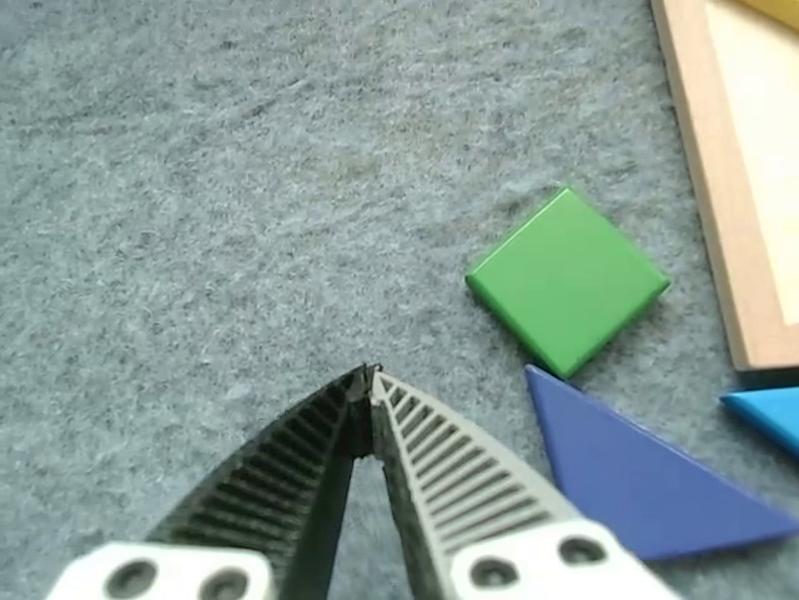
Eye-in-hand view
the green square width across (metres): 0.036
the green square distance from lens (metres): 0.136
